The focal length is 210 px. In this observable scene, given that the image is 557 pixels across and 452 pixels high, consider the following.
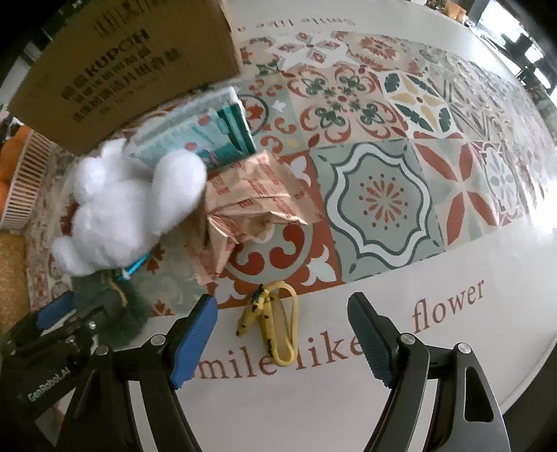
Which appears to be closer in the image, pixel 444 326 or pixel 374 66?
pixel 444 326

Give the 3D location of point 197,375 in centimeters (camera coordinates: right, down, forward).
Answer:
(-6.7, 10.8, 13.6)

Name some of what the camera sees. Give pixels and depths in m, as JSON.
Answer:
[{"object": "crumpled copper foil wrapper", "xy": [250, 198], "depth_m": 0.116}, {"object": "glove", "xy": [130, 320], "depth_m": 0.133}, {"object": "yellow banana-shaped keychain", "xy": [275, 323], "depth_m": 0.121}, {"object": "plush toy", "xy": [128, 205], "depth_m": 0.105}, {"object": "teal tissue pack", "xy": [195, 129], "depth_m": 0.106}]

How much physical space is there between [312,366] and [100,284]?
0.173 m

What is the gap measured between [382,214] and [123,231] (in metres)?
0.173

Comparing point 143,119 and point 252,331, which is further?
point 143,119

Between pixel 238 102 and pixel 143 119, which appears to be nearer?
pixel 238 102

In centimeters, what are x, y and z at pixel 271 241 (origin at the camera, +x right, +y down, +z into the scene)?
(-0.7, 0.2, 14.4)

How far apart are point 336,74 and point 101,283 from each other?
0.278 m

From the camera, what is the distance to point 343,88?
157mm

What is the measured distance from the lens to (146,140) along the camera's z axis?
104 mm

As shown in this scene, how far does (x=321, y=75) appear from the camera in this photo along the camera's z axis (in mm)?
160

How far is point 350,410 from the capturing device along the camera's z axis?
0.125m

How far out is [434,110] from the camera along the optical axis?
0.151 metres

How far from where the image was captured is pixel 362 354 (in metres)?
0.131

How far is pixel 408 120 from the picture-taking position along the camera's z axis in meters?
0.150

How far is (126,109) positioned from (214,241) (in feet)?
0.602

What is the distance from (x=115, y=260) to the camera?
4.23 inches
